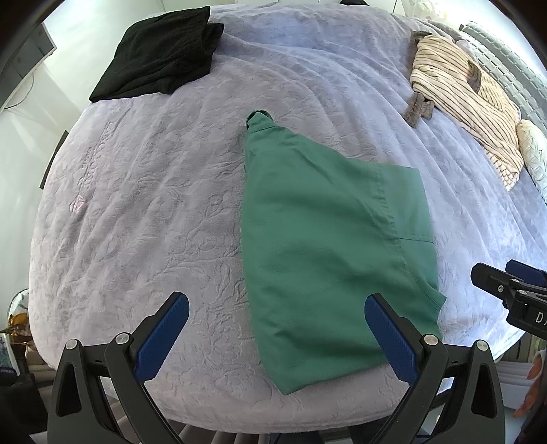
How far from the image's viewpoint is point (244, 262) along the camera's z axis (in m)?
0.218

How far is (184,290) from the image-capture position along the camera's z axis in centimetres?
23.4

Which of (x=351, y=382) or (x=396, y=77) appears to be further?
(x=396, y=77)

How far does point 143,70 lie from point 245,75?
34.3cm

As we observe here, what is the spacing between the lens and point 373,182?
249 mm

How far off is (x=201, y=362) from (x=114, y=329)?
139 mm

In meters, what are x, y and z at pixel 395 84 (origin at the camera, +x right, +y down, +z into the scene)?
(0.336, -0.399, 0.395)

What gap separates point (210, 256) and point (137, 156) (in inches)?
9.41

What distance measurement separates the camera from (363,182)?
24.9 centimetres

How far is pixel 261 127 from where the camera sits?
26.8cm

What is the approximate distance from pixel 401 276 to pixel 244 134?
302mm

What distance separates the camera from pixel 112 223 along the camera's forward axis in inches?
10.45

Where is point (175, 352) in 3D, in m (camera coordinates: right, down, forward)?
(-0.114, 0.144, 0.206)

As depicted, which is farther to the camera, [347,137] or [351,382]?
[347,137]

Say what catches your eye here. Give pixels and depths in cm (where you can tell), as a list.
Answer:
- folded black garment (160, 55)
- green garment (328, 246): 21.6 cm
- lilac bed cover (143, 204): 27.3 cm
- striped cream robe (468, 99)

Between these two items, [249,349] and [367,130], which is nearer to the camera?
[249,349]

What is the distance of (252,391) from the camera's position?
0.629 ft

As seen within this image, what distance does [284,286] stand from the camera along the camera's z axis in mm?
202
